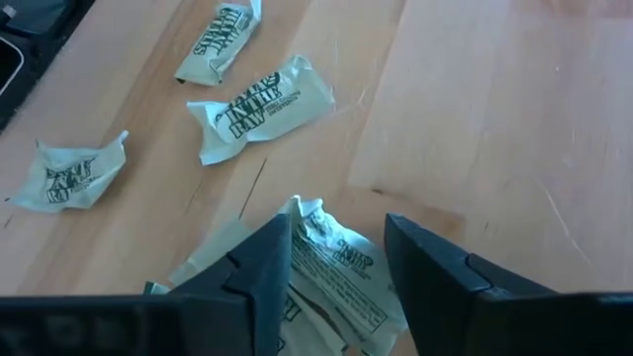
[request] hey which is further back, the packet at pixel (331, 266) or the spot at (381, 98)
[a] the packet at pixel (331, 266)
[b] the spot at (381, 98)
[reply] [b]
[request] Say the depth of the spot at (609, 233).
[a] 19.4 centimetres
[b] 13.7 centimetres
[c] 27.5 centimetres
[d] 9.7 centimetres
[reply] [d]
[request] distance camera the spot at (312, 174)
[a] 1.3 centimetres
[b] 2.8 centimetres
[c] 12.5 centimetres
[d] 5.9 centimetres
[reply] [c]
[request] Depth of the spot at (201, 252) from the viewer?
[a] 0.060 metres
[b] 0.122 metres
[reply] [b]
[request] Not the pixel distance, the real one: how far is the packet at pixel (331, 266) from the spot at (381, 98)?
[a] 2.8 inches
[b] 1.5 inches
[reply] [a]
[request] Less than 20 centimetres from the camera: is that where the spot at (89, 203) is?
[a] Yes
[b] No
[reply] [a]
